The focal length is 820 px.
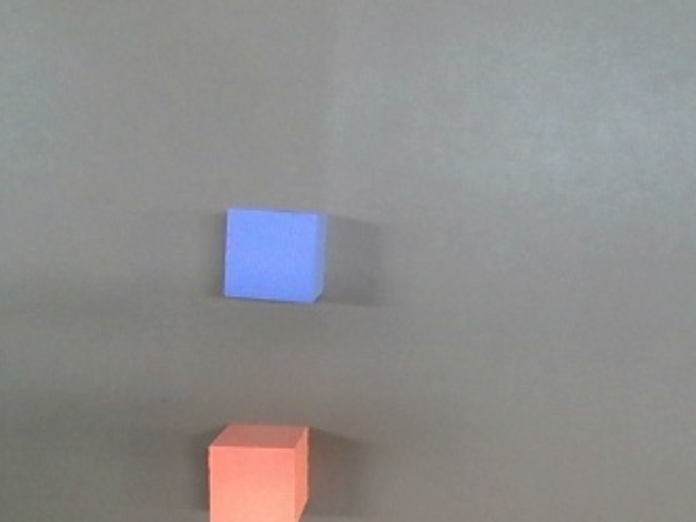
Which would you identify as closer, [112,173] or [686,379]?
[686,379]

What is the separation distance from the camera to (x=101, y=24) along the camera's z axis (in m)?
0.630

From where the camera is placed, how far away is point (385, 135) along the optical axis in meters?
0.612

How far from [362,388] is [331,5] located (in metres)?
0.283

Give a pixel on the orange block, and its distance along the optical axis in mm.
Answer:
[257,476], 581 mm

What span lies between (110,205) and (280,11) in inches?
7.55

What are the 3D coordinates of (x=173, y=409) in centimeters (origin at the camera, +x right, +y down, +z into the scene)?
(-13.5, 11.7, 64.8)

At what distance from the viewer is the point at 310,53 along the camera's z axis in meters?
0.614

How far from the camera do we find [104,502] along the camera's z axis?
661 mm

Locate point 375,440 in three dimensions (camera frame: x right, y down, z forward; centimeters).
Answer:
(2.2, 14.1, 63.1)

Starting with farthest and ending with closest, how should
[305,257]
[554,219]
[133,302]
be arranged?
[133,302] → [554,219] → [305,257]

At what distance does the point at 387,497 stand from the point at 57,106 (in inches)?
15.25

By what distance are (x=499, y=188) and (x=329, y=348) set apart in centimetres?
17.7

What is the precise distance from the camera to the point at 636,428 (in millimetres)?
606

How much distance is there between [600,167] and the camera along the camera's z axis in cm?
59.5

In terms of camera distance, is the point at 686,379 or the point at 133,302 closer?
the point at 686,379

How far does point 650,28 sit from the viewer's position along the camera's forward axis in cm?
58.3

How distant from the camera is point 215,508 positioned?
58.5 cm
